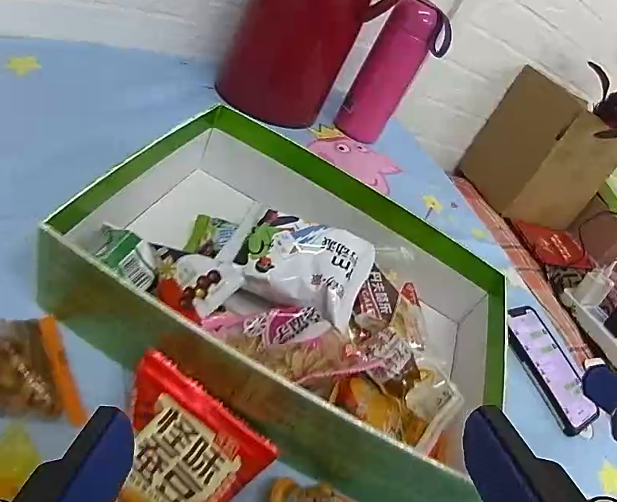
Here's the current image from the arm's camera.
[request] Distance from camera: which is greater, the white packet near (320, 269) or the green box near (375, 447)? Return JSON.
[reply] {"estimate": "white packet"}
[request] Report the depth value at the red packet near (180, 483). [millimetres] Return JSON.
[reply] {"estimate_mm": 217}
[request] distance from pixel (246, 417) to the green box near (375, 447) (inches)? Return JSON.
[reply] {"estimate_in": 3.0}
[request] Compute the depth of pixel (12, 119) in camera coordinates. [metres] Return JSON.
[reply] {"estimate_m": 0.403}
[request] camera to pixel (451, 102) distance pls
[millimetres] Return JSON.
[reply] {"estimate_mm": 863}
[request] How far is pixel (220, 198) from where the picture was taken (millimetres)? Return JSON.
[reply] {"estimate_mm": 440}
